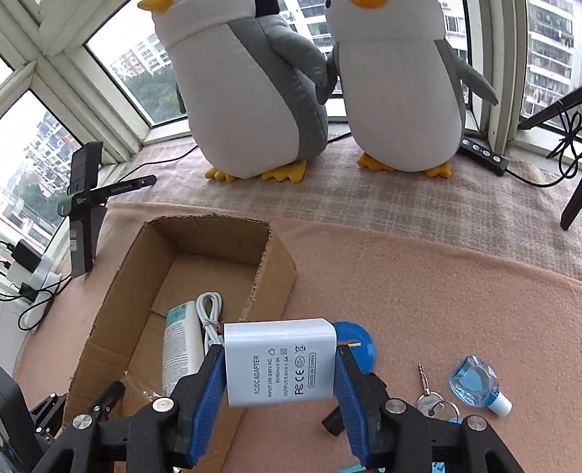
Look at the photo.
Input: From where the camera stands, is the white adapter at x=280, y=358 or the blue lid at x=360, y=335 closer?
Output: the white adapter
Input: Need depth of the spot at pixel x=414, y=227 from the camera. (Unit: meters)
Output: 0.247 meters
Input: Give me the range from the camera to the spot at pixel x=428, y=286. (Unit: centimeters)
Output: 20.9 centimeters
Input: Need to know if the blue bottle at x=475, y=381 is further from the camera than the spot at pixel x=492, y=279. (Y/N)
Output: N
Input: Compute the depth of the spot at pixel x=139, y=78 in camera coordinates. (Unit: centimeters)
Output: 45.9 centimeters
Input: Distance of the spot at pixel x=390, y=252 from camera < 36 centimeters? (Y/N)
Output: Y
